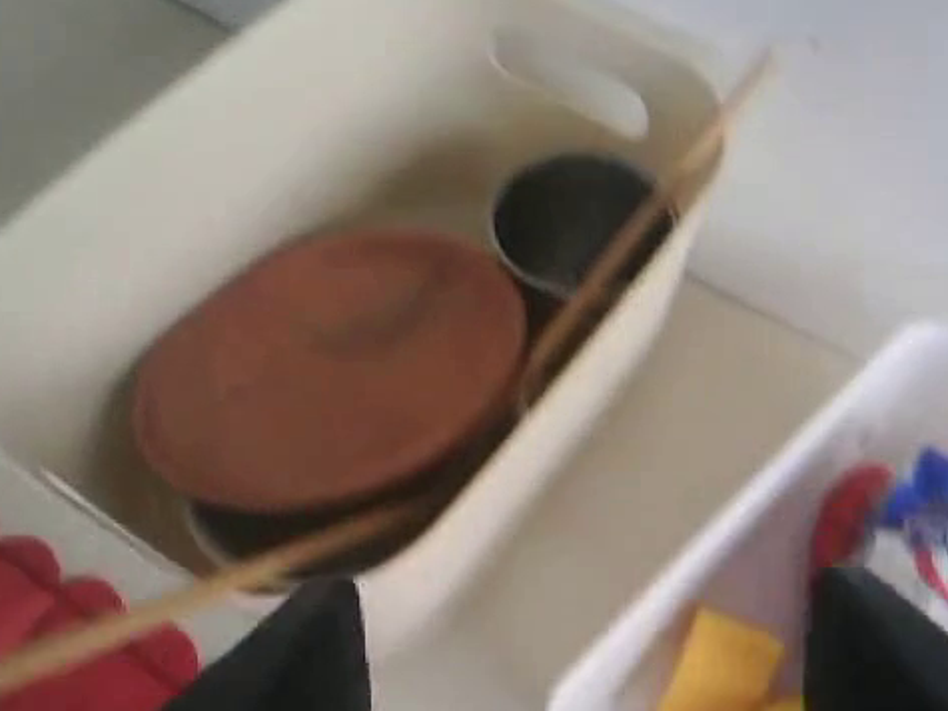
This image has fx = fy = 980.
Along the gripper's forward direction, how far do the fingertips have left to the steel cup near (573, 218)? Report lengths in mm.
296
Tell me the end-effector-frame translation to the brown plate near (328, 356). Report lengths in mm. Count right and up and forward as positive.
(-93, -55, 257)
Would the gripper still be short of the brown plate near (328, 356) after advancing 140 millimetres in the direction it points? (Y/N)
Y.
